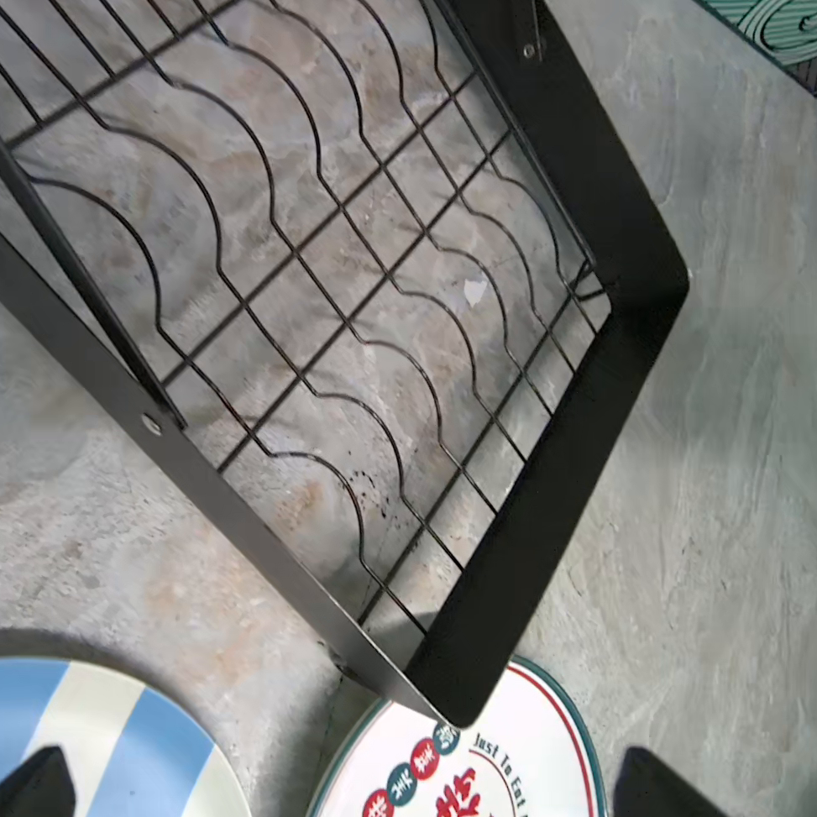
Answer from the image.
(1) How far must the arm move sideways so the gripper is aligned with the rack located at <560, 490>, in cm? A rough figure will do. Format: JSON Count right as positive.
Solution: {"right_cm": 10}
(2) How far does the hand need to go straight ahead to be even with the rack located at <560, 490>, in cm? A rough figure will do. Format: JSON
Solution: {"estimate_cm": 17}
